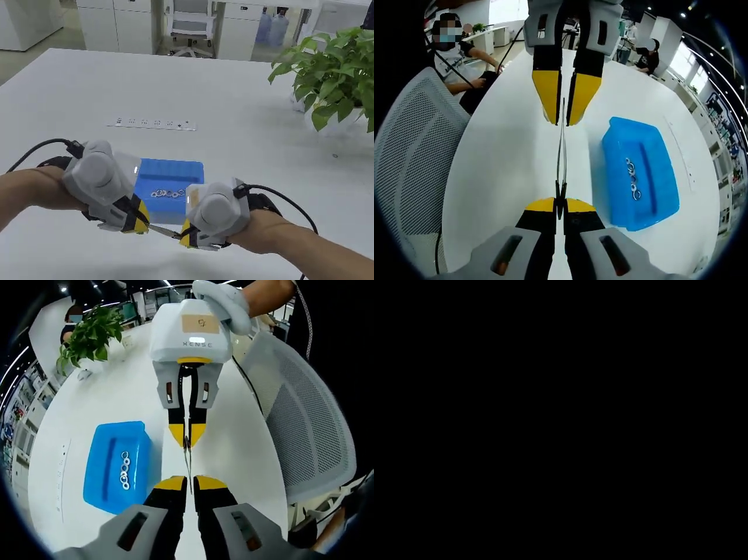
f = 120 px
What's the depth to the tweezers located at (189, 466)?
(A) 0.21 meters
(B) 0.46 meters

(A)

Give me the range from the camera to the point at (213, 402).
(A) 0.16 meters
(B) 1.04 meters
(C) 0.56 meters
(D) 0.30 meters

(A)

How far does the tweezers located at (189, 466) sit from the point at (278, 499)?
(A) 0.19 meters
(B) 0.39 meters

(A)

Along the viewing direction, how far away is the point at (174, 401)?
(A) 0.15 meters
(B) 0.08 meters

(A)

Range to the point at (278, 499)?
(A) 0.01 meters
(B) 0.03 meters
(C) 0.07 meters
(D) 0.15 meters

(D)

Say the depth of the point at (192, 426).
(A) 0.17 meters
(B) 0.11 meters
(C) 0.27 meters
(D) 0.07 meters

(A)

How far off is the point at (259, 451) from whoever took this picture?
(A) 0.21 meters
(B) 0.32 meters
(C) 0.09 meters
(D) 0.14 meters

(A)

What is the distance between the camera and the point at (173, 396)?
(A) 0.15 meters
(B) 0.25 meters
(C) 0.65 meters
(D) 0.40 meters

(A)

